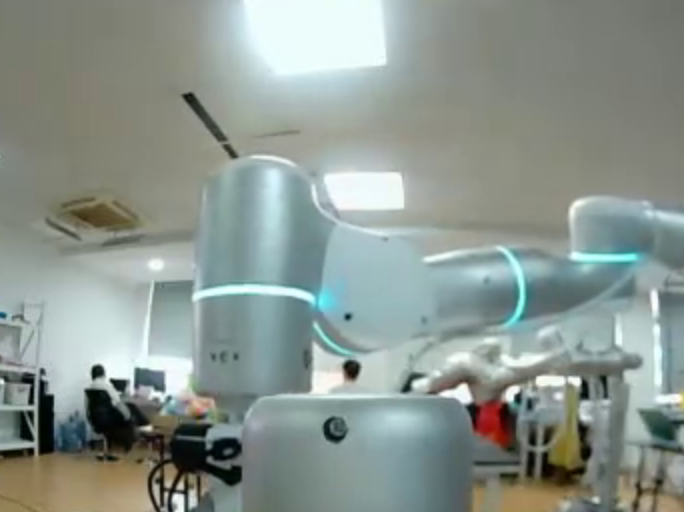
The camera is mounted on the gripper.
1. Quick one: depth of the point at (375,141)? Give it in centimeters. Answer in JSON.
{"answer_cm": 286.9}
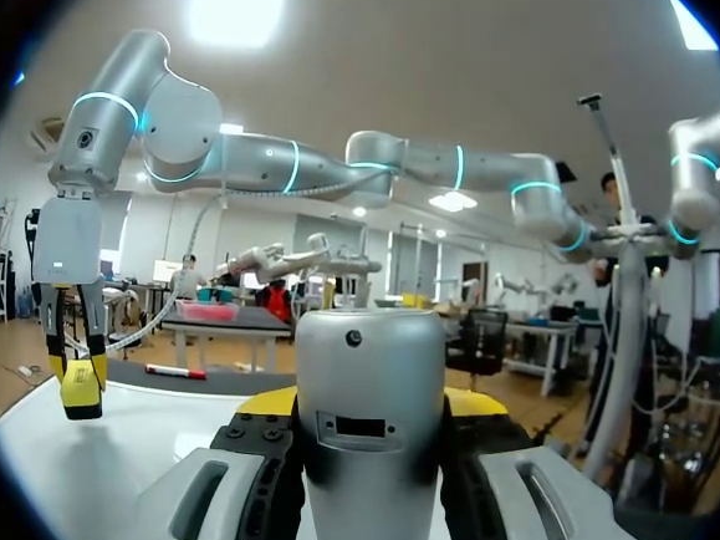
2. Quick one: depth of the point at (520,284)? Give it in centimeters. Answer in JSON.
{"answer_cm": 349.6}
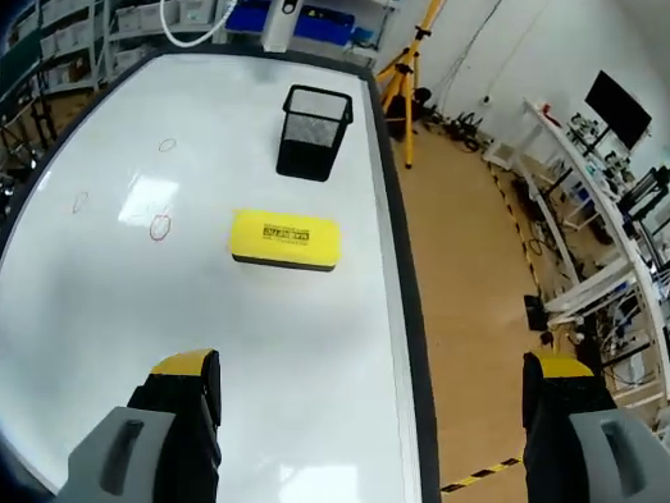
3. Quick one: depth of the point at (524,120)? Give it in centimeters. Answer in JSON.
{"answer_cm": 215.5}
